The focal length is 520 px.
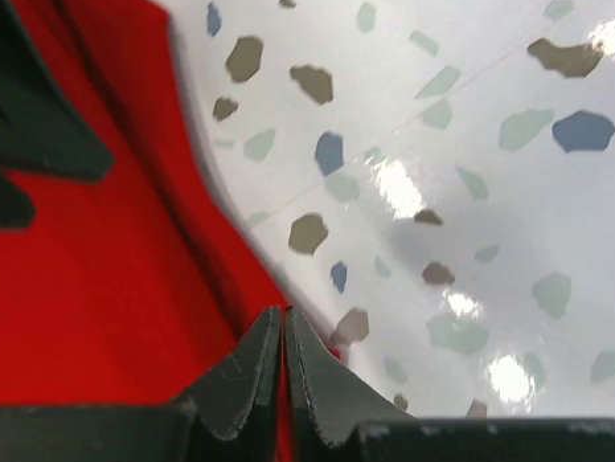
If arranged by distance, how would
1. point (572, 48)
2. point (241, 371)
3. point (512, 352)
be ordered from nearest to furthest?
point (241, 371) → point (572, 48) → point (512, 352)

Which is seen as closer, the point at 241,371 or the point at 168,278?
the point at 241,371

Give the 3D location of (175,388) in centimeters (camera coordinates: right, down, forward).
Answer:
(-6.0, 7.1, 22.9)

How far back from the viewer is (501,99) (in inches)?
6.43

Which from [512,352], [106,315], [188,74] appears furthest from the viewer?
[106,315]

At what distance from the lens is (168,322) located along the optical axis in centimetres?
22.1

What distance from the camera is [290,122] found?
0.649 ft

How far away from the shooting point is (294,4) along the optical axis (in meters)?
0.187

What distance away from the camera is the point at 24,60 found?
5.93 inches

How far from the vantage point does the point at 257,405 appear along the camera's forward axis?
7.9 cm

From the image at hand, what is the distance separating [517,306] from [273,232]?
0.095m

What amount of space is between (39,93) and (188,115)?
7.2 centimetres

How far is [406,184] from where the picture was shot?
18.2cm

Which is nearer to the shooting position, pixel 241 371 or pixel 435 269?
pixel 241 371

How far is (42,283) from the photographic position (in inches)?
9.82

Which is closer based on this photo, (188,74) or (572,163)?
(572,163)

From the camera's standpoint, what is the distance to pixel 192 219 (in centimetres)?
21.8

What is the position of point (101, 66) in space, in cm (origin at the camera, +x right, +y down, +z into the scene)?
(-8.7, -6.9, 21.9)

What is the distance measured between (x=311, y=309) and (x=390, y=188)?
6.0 centimetres

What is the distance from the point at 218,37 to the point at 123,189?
0.242ft

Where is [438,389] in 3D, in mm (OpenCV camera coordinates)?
(49, 59, 193)

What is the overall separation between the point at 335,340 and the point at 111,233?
4.26 inches

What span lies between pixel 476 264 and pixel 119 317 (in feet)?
0.514
